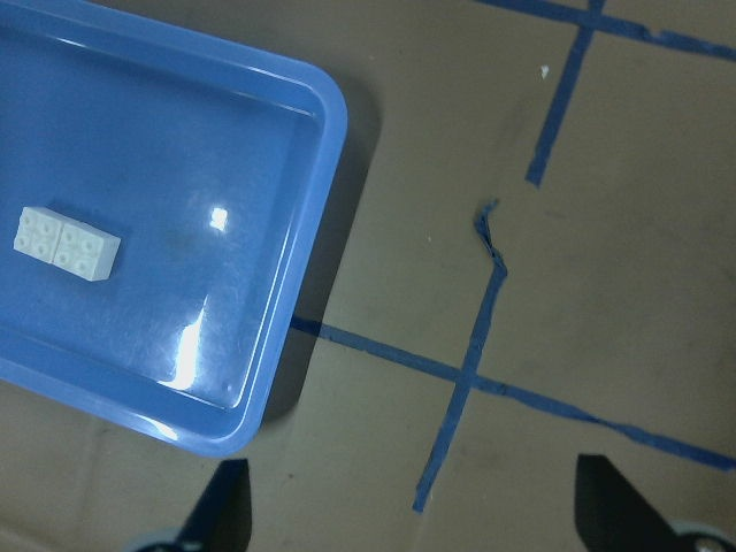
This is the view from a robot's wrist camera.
Find which of the spot at pixel (x=583, y=460) and the spot at pixel (x=460, y=197) lies farther from the camera. Reply in plain English.
Answer: The spot at pixel (x=460, y=197) sits farther back.
From the camera, how far is the spot at pixel (x=378, y=77)? Reply in plain English.
Answer: 13.7 in from the camera.
Tell me how far into the scene the spot at pixel (x=178, y=358) sits, measured from the camera. Reply in plain English.
Answer: It's 15.2 in away.
I want to know how far the spot at pixel (x=460, y=197) is from the spot at pixel (x=155, y=406). Reply in plain English.
Answer: About 10.1 in apart.
